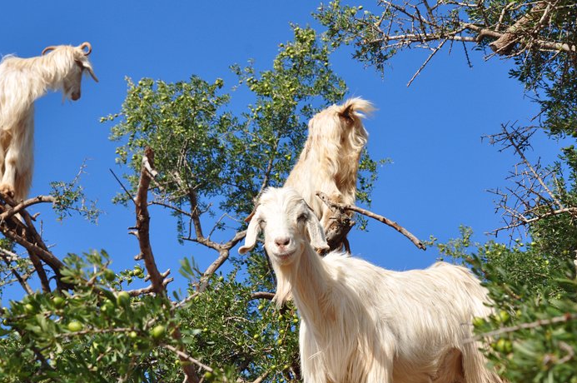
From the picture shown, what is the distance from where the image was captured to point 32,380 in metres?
6.91

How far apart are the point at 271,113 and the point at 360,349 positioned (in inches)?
298

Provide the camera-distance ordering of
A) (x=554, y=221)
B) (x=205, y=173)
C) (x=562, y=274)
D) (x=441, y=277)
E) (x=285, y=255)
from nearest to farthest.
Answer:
1. (x=562, y=274)
2. (x=285, y=255)
3. (x=441, y=277)
4. (x=554, y=221)
5. (x=205, y=173)

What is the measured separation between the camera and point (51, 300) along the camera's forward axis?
689 cm

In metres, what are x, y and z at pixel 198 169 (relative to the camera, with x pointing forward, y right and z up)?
(17.34, -1.03, 0.25)

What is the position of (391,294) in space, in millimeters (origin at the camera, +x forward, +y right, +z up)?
(10365, 708, -706)

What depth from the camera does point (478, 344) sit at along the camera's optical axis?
1019 centimetres

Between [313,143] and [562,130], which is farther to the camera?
[313,143]

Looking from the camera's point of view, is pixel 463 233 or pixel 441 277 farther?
pixel 463 233

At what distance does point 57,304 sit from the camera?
6553mm

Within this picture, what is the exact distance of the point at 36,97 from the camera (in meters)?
16.5

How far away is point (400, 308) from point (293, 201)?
1.14 m

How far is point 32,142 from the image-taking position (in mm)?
16151

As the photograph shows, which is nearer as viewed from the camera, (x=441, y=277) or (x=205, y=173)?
(x=441, y=277)

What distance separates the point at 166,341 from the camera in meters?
6.68

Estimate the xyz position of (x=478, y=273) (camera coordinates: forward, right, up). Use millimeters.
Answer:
(6292, 791, -342)

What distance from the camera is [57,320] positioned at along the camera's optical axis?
721 cm

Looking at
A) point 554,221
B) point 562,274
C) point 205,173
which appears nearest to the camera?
point 562,274

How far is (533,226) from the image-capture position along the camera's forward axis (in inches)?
517

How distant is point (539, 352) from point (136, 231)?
3294 millimetres

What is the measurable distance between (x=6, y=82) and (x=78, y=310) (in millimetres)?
10234

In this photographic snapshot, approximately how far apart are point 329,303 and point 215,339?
239cm

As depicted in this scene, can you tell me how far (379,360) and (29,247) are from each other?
2982 millimetres
